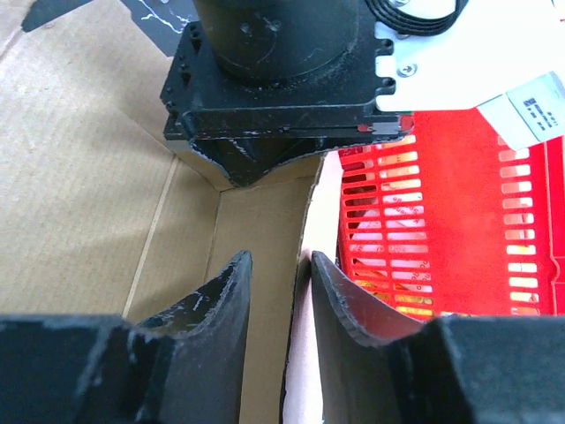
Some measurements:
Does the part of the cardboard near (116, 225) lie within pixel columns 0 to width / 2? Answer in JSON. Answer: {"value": "yes"}
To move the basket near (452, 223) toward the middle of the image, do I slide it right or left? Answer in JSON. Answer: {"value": "left"}
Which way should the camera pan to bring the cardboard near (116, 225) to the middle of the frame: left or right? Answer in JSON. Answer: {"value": "left"}
